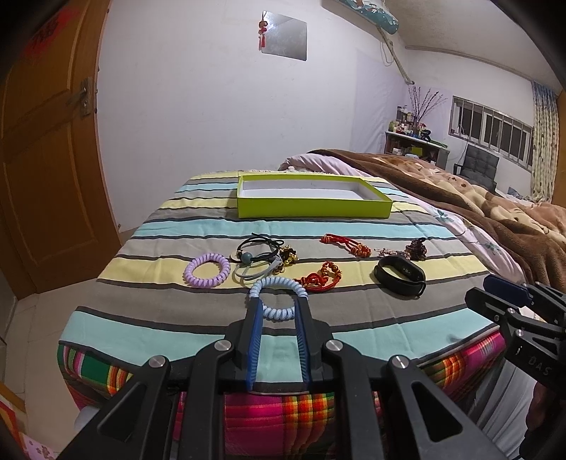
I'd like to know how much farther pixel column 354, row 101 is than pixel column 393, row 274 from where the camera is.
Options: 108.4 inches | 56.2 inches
56.2 inches
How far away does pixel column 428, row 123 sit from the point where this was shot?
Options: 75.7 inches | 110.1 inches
75.7 inches
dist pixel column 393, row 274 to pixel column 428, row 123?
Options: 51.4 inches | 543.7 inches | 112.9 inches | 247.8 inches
112.9 inches
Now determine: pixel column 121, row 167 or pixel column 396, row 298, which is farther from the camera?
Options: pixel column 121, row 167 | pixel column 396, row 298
pixel column 121, row 167
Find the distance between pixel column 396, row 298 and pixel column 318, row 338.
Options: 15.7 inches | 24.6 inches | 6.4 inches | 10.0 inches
6.4 inches
